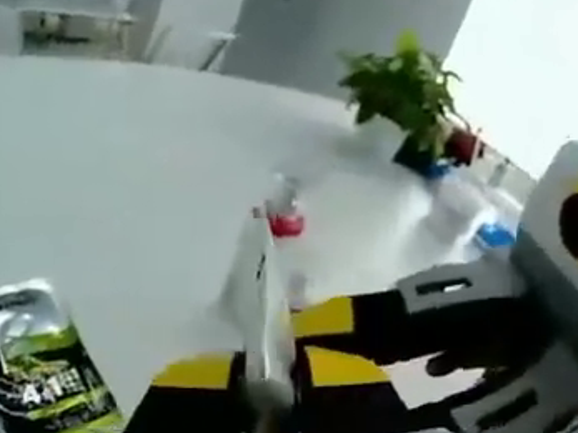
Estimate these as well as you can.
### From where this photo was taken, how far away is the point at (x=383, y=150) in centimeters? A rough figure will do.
103

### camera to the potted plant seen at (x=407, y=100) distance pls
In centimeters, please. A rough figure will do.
87

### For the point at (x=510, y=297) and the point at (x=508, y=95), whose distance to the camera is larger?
point at (x=508, y=95)

